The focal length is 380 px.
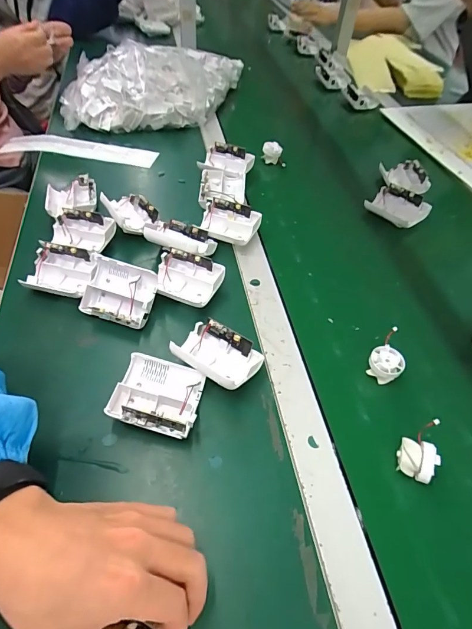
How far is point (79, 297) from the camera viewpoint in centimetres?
43.4

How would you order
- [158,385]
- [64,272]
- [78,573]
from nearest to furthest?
[78,573]
[158,385]
[64,272]

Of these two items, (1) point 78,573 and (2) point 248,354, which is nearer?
(1) point 78,573

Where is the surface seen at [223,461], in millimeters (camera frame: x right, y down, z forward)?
(-12, 135, 350)

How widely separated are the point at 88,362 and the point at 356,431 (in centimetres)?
29.2

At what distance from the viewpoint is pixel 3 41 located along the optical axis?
2.256 feet

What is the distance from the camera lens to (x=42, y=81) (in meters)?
1.217

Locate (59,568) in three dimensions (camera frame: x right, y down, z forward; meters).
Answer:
(-0.097, 0.139, 0.207)

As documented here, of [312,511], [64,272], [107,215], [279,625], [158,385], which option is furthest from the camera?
[107,215]

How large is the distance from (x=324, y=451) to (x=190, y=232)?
326 mm

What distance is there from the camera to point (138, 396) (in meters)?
0.367

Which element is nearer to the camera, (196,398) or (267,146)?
(196,398)

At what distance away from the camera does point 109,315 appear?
0.425 meters

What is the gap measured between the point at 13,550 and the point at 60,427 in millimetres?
152

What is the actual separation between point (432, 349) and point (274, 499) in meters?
0.267

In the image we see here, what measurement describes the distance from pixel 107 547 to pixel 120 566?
1.4 centimetres

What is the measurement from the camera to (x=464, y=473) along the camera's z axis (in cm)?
35.7

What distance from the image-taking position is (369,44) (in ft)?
3.974

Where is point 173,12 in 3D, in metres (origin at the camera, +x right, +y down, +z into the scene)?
(-0.200, -0.968, 1.181)

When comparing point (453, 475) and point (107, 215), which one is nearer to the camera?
point (453, 475)

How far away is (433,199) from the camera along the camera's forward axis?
938mm

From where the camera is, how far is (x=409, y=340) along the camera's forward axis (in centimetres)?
45.1

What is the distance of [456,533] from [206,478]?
0.220 m
